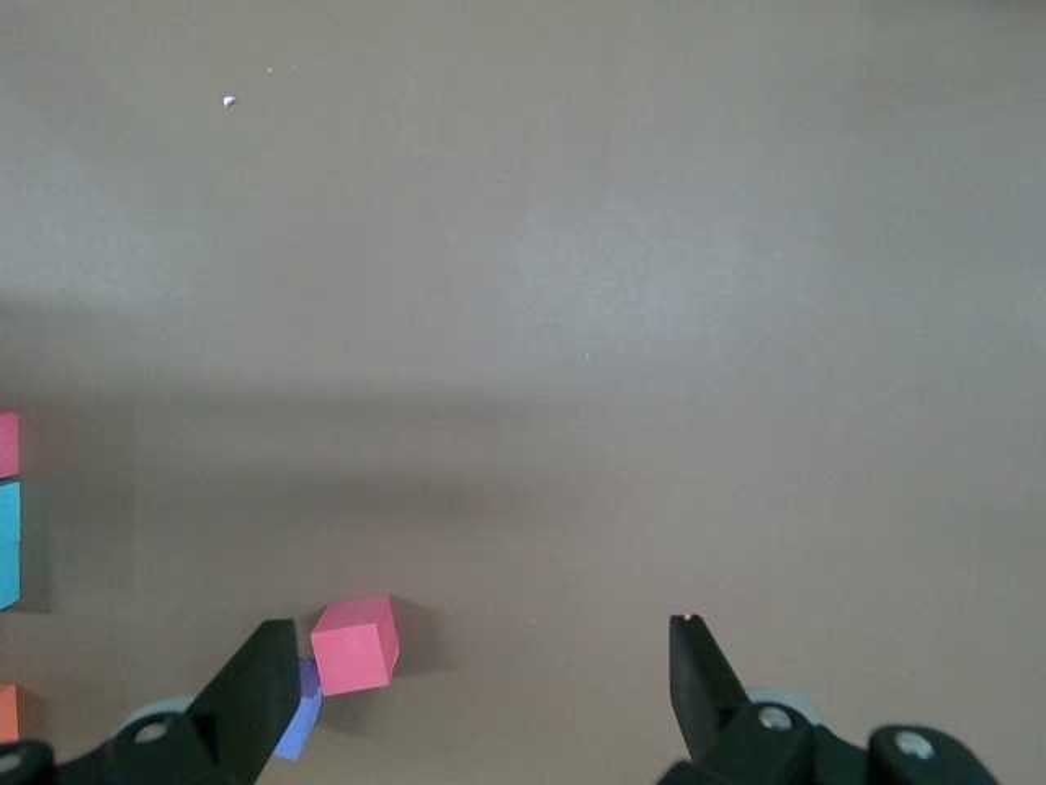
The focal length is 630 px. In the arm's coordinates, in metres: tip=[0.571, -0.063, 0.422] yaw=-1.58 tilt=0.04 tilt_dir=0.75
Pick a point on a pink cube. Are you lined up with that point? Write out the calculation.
Pink cube: at (353, 633)
Where the gripper would land: (523, 419)
Gap right in the image ~ -0.148 m
Gap up in the image ~ -0.178 m
Image right, in the arm's axes = (cos(yaw), sin(yaw)) = (cos(-1.58), sin(-1.58)) = (-0.009, -1.000)
Image up, in the arm's axes = (-sin(yaw), cos(yaw)) = (1.000, -0.009)
Move = gap right * image right + gap up * image up = -0.148 * (-0.009, -1.000) + (-0.178) * (1.000, -0.009) = (-0.177, 0.150) m
Target = tip + move = (0.571, -0.063) + (-0.177, 0.150) = (0.394, 0.087) m
Length of the move = sqrt((-0.177)**2 + 0.150**2) = 0.232 m
Lined up (within 0.02 m)? 0.232 >= 0.02, so no
